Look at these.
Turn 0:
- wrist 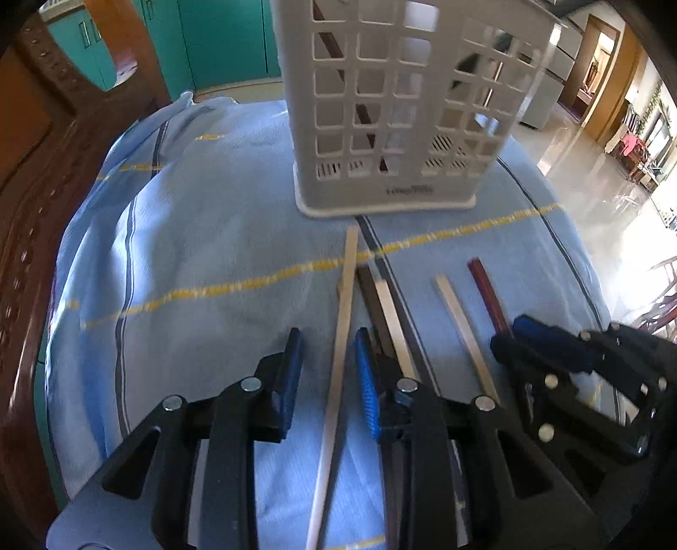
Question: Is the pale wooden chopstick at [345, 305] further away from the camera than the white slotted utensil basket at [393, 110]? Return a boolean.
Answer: True

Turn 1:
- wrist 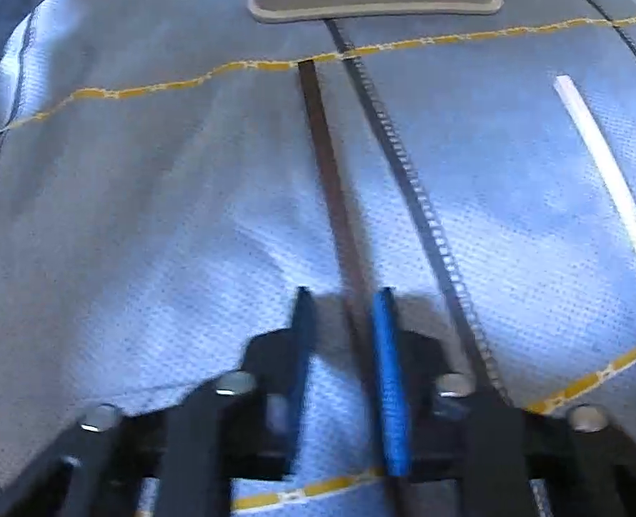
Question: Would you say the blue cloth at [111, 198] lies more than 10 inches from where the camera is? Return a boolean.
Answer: False

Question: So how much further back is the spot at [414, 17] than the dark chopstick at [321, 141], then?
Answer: 1.3 inches.

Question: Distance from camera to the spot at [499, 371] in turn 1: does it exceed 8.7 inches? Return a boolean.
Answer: False

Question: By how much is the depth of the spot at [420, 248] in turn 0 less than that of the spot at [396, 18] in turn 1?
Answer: 1.3 inches.

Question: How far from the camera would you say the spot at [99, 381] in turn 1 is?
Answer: 4.8 inches.

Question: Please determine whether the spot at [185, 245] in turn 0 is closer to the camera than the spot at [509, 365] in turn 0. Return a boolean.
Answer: False

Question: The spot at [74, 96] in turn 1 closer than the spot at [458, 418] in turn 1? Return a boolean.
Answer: False

